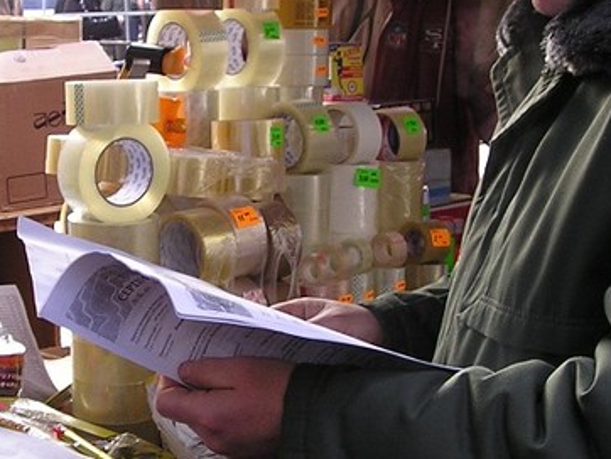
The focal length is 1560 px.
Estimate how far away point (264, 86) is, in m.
1.822
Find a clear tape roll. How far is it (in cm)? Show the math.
Pixel: (120, 186)
Edges: (58, 174), (169, 171)
Size in the image = sqrt((169 - 58)^2 + (174 - 171)^2) = 111 px
Actual size ≈ 11.4 cm
Distance from the camera = focal length * actual size / size in the image = 1560 * 11.4 / 111 = 160.2 cm
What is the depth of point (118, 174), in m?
1.627
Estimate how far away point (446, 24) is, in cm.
233.6
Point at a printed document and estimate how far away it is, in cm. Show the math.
Pixel: (171, 313)
Edges: (32, 272), (427, 363)
Size in the image = sqrt((427 - 32)^2 + (363 - 272)^2) = 405 px
Actual size ≈ 29.2 cm
Distance from the camera = focal length * actual size / size in the image = 1560 * 29.2 / 405 = 112.5 cm
